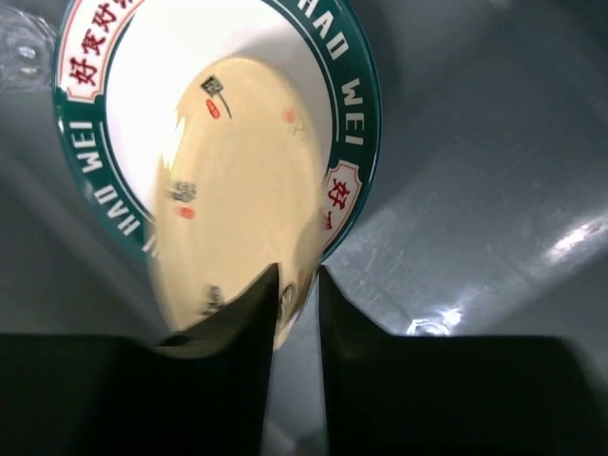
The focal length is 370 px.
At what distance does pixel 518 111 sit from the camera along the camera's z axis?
184mm

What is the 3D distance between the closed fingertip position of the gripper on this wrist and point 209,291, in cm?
7.3

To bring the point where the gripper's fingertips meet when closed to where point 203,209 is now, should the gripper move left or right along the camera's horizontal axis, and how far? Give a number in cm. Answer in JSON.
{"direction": "left", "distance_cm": 5.2}

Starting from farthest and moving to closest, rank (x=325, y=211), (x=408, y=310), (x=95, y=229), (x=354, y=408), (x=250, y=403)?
(x=95, y=229) → (x=408, y=310) → (x=325, y=211) → (x=250, y=403) → (x=354, y=408)

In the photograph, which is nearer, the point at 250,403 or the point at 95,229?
the point at 250,403

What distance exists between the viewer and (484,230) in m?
0.206

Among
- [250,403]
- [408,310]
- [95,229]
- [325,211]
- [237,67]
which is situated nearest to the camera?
[250,403]

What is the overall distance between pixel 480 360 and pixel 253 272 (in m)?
0.156

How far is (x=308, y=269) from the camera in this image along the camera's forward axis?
15.8cm

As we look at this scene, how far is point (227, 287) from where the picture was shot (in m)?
0.194

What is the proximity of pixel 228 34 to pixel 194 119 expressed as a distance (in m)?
0.049

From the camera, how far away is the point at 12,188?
0.983 feet

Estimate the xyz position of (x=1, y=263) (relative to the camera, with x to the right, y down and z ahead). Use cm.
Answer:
(-28.2, 3.5, 33.4)

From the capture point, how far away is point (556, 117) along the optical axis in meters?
0.181

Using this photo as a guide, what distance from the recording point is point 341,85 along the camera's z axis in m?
0.184

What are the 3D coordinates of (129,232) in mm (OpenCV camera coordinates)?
(-122, 5, 248)

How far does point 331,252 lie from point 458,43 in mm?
125

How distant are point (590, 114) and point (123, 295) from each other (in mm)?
332

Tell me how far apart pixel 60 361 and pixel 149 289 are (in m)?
0.278

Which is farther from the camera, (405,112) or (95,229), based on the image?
(95,229)

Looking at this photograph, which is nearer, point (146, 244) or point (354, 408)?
point (354, 408)

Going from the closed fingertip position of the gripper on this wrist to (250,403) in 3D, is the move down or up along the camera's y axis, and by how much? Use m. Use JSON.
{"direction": "down", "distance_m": 0.018}

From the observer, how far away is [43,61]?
24.9 cm

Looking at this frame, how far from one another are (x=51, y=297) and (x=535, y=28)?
0.402m

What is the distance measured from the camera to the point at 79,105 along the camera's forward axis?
0.749 feet

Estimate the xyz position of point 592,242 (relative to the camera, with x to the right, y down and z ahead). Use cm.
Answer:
(14.6, 0.9, 19.3)

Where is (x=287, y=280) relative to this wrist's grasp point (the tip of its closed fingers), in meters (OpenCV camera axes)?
(-0.005, 0.005, 0.010)
